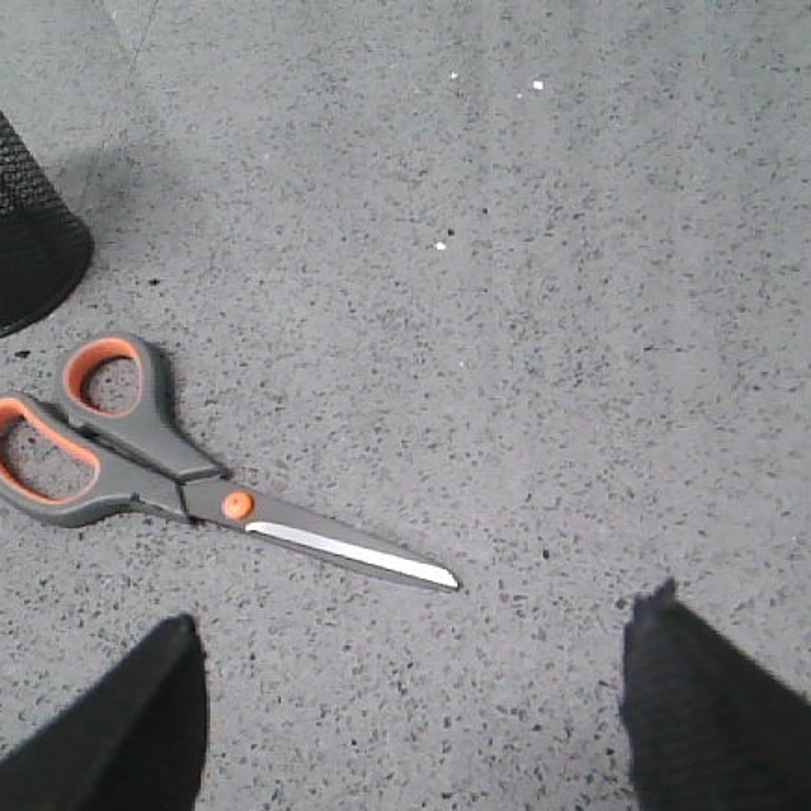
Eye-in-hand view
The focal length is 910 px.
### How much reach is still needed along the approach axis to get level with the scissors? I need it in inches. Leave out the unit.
7.7

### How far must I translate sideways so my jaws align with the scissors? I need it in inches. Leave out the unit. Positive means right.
-3.7

